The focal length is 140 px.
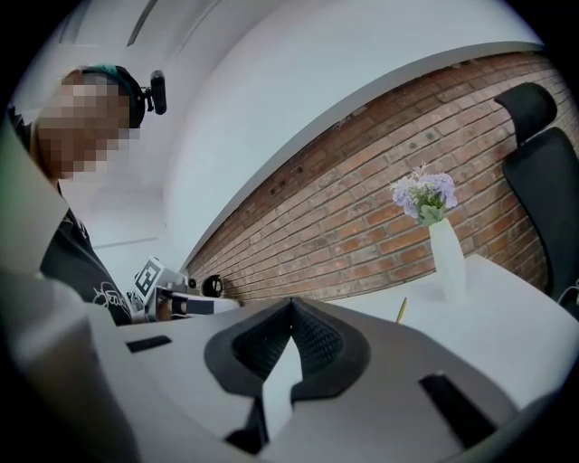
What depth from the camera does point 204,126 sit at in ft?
2.960

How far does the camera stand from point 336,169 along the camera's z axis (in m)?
0.530

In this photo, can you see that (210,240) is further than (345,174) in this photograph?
Yes

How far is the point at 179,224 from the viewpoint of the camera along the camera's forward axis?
1.448 meters

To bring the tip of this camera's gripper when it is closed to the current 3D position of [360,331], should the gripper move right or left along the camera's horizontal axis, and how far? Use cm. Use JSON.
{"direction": "right", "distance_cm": 4.1}

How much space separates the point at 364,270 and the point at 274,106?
2.700ft

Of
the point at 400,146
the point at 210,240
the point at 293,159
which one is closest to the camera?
the point at 400,146

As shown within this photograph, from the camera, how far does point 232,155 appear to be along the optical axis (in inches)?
26.83

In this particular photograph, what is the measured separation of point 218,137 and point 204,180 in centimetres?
34.0

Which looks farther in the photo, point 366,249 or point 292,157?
point 292,157

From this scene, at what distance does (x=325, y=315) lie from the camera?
0.244 feet

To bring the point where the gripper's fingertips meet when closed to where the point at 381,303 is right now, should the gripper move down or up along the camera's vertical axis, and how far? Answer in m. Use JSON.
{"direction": "down", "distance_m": 0.201}

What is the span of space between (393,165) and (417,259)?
35.7cm

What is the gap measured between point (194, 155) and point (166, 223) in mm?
1892

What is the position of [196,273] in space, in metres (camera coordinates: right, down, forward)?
(-1.364, 0.611, 1.702)

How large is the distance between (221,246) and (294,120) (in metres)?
1.091

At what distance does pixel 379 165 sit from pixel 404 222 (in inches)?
9.13

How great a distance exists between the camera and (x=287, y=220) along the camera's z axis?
0.702m

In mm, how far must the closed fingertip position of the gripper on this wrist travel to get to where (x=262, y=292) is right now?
878

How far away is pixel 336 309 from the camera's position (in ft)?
0.261

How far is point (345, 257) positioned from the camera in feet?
1.810

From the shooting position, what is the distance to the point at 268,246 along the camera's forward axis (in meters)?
0.800

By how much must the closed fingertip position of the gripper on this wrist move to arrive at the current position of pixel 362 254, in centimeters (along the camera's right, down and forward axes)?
(29.4, 4.0, 40.4)

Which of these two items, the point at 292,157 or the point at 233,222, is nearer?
the point at 292,157

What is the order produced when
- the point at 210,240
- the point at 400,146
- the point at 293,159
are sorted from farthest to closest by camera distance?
the point at 210,240 > the point at 293,159 > the point at 400,146

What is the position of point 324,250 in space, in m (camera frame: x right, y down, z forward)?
(0.150, 0.089, 0.604)

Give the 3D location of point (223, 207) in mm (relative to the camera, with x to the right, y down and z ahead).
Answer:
(-419, -147, 783)
